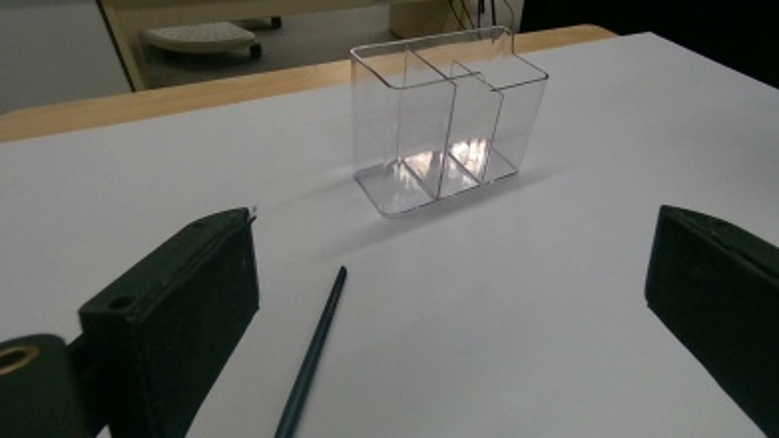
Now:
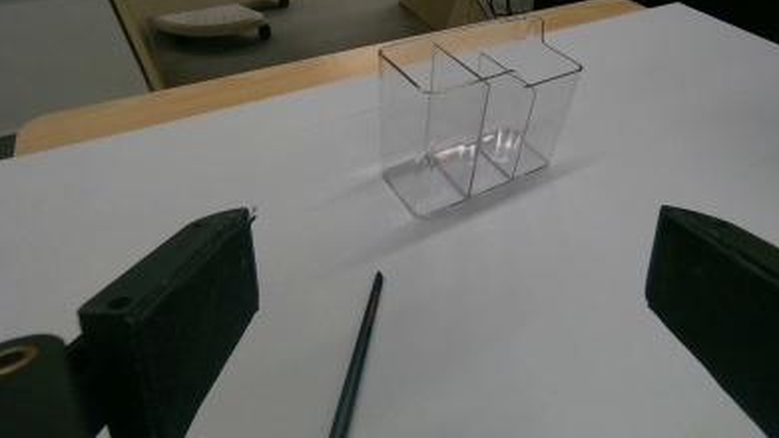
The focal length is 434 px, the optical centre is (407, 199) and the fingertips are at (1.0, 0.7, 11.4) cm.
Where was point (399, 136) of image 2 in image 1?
[371, 138]
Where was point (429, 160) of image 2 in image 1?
[399, 163]
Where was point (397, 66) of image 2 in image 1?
[368, 66]
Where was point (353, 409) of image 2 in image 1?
[304, 403]
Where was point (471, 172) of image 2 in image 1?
[439, 175]
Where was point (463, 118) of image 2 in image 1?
[432, 124]
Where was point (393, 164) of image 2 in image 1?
[365, 166]
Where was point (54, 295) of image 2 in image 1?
[24, 291]
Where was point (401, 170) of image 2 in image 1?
[373, 172]
